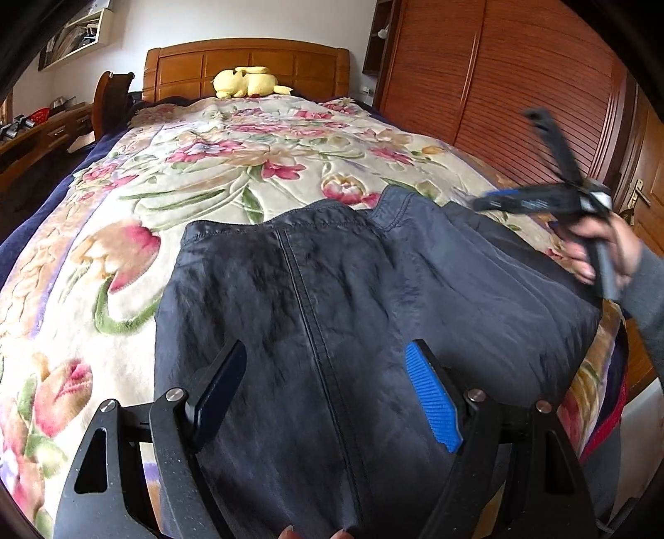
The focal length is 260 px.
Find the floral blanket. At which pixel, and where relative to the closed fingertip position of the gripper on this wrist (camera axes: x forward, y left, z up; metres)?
(208, 174), offset (0.281, 0.218, 0.235)

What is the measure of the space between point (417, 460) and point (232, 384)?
95 mm

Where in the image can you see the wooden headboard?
(249, 62)

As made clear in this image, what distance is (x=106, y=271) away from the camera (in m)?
0.212

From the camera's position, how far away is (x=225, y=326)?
0.469 ft

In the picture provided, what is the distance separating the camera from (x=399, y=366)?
5.83 inches

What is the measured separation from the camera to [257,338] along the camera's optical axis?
5.71 inches

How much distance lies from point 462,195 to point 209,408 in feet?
2.106

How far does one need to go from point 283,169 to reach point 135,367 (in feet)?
1.406

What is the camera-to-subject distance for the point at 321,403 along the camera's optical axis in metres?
0.124

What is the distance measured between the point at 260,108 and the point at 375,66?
3.114ft

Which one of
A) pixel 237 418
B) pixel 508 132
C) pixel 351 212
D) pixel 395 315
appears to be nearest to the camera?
pixel 237 418

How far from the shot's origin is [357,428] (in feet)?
0.372

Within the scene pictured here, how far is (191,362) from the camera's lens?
117 mm

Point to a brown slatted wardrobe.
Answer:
[519,83]

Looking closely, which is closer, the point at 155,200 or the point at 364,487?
the point at 364,487

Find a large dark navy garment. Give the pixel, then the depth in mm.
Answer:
(332, 290), 194 mm

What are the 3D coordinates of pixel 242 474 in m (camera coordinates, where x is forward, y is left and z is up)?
(0.086, 0.037, -0.086)

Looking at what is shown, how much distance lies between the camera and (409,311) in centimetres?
18.9

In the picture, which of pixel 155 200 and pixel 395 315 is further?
pixel 155 200

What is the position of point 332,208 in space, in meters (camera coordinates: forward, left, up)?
(0.308, -0.008, 0.090)
